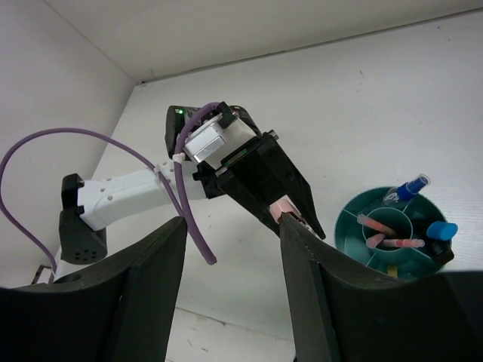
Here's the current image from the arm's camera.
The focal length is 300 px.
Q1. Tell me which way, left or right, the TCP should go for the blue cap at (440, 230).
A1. right

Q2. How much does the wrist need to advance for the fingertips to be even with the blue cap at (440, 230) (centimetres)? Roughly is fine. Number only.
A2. 11

